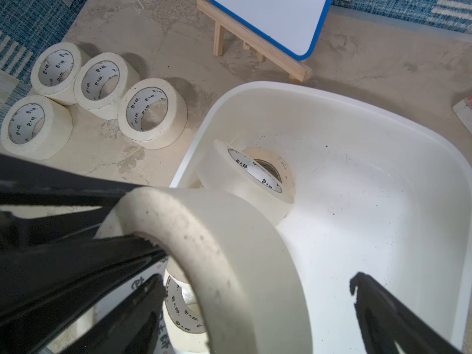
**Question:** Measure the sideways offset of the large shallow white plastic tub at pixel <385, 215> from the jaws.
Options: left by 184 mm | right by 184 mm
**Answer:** right by 184 mm

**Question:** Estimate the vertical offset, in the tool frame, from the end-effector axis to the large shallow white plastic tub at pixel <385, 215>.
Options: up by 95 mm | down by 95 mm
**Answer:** down by 95 mm

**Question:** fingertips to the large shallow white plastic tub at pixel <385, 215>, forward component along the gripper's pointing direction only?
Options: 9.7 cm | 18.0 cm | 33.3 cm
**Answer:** 18.0 cm

